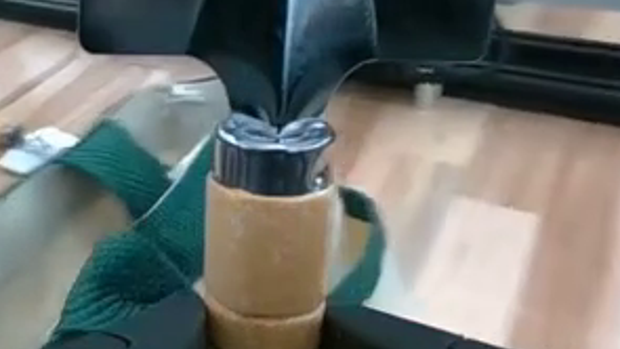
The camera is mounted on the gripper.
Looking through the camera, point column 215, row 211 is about 0.087 m away.
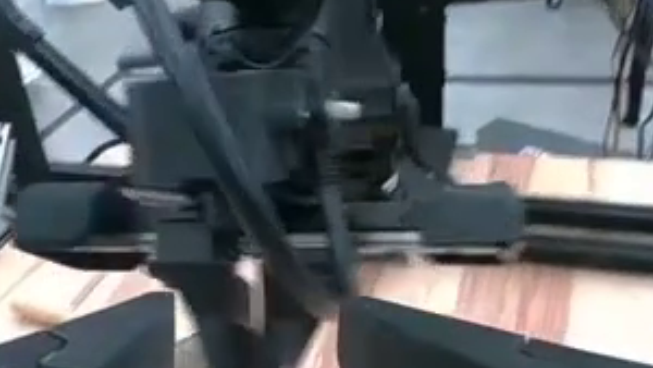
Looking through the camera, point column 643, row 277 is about 0.587 m away.
